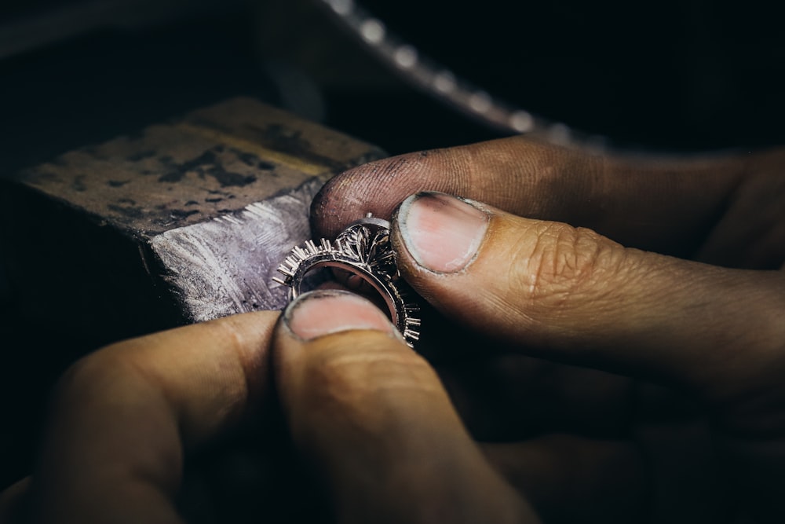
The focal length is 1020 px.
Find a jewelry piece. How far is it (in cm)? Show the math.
Location: (362, 263)
Edge pixels: (296, 246), (418, 307)
Size in pixels = √((418 − 296)² + (307 − 246)²) = 136 px
Physical size ≈ 2.1 cm
Distance = focal length × physical size ÷ size in pixels = 1020 × 2.1 ÷ 136 = 15.8 cm
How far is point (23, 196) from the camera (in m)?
0.186
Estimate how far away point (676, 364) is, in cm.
14.3
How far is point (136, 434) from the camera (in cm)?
12.6
